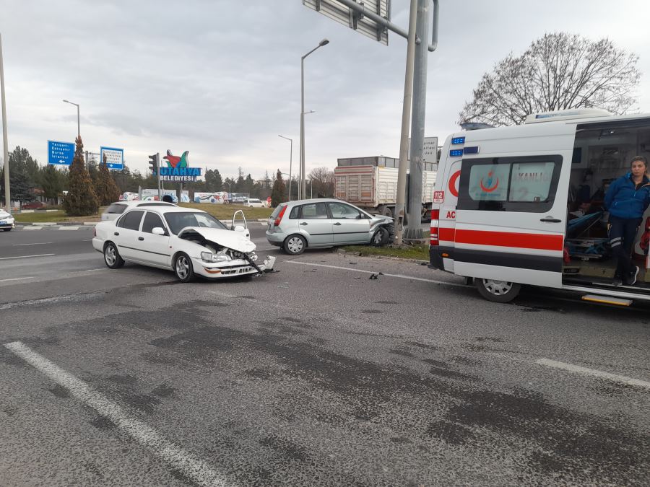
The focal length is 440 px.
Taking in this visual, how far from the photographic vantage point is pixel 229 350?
470cm

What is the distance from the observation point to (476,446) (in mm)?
2871

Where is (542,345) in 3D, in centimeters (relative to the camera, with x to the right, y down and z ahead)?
(242, 114, 489)

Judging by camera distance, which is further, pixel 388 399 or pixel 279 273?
pixel 279 273

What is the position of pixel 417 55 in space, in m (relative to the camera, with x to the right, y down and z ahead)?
(2.69, -5.50, 12.86)

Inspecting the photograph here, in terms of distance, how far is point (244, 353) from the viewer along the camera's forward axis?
181 inches

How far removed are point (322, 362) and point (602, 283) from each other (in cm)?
438

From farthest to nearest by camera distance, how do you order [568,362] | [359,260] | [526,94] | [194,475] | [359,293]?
[526,94] → [359,260] → [359,293] → [568,362] → [194,475]

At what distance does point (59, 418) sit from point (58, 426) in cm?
13

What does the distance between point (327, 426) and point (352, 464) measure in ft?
1.62

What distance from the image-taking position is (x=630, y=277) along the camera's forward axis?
6.18m

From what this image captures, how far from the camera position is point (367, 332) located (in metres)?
5.37

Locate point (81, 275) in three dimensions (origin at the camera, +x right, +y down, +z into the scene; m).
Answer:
(-5.24, 0.68, 9.48)

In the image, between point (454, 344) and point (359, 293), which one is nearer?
point (454, 344)

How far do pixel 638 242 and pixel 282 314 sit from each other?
5.40 m

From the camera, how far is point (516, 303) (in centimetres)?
693

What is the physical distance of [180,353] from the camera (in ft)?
15.1

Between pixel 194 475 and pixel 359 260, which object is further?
pixel 359 260

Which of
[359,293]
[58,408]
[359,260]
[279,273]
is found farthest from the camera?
[359,260]

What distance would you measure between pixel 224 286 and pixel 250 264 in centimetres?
68

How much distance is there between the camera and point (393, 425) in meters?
3.14

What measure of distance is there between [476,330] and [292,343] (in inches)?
91.1

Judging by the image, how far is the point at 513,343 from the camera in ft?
16.4
